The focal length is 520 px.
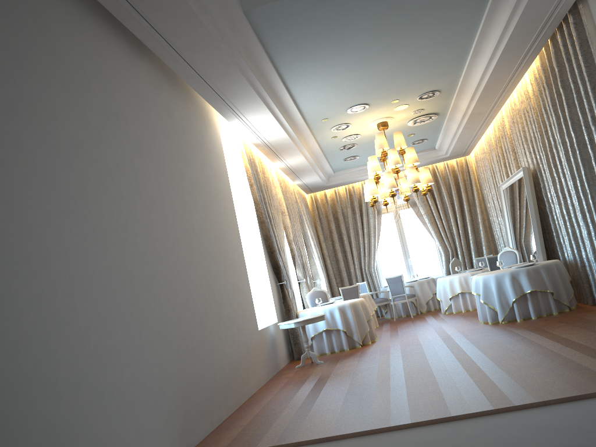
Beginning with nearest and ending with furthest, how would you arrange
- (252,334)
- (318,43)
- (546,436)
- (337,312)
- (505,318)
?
(546,436)
(318,43)
(252,334)
(505,318)
(337,312)

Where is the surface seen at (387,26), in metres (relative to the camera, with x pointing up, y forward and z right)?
(2.55, 6.69, 1.17)

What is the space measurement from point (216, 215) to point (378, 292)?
757 centimetres

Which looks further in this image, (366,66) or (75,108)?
(366,66)

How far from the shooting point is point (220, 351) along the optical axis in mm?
6114

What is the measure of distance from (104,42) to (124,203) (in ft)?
5.32

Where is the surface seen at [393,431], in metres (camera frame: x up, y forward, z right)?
(-1.69, 4.20, 0.78)

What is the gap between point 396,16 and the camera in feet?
21.3

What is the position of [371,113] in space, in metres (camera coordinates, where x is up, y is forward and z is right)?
(2.16, 10.16, 1.45)

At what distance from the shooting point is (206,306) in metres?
6.03

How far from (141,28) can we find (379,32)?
126 inches

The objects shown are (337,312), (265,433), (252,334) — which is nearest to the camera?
(265,433)

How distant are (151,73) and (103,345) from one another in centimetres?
343

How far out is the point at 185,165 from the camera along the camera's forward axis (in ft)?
21.0

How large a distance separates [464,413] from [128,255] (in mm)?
3083

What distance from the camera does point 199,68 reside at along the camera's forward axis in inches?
243

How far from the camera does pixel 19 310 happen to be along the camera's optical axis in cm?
303

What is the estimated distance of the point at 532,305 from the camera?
27.6 ft

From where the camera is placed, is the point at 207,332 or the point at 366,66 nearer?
the point at 207,332

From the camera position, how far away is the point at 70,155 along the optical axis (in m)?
3.93

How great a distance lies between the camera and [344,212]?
625 inches

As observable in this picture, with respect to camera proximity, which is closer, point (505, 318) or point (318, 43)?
point (318, 43)

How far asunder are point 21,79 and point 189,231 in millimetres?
2771
